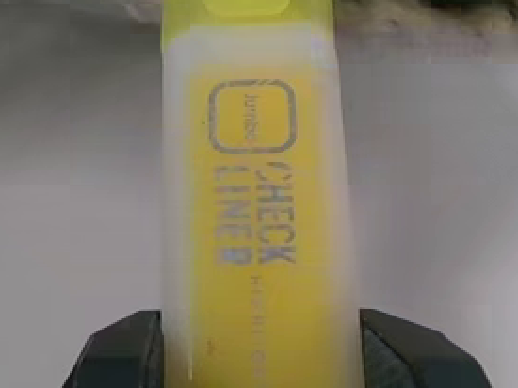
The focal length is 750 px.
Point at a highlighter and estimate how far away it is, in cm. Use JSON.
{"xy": [255, 228], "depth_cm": 9.2}
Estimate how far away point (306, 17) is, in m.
0.103
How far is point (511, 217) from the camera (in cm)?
18.9
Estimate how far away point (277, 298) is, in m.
0.089
